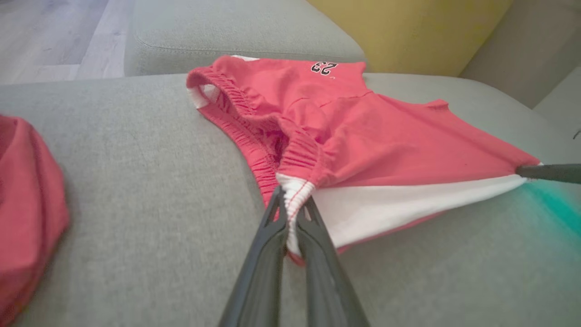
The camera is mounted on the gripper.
pixel (475, 168) range from camera: 23.2 centimeters
camera depth of pixel (192, 130): 19.5 centimeters
pixel (439, 259) ↔ pixel (465, 139) distance: 18.2 centimeters
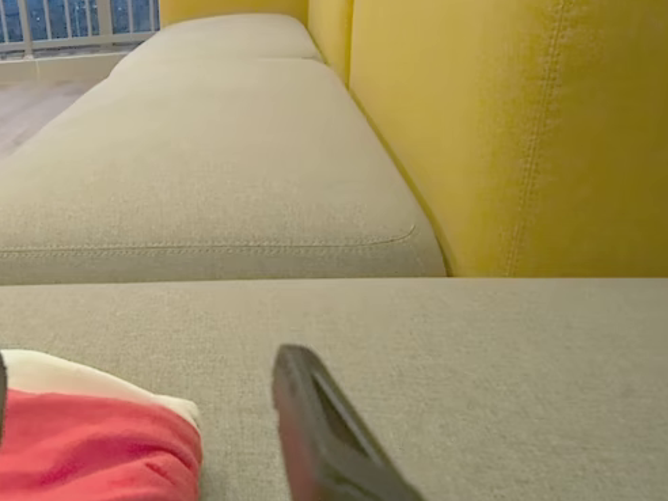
pixel (60, 3) range from camera: 333.4 centimeters
camera depth of pixel (568, 178): 56.3 centimeters
pixel (202, 0) ↔ pixel (536, 223) distance: 221.5 centimeters
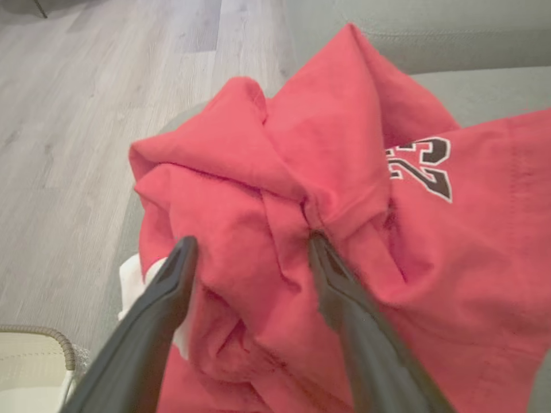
pixel (267, 78) range from camera: 89.4 centimeters
camera depth of pixel (252, 31): 105.4 centimeters
the cream perforated basket seen at (30, 335) ↔ pixel (230, 328) distance: 45.9 centimeters
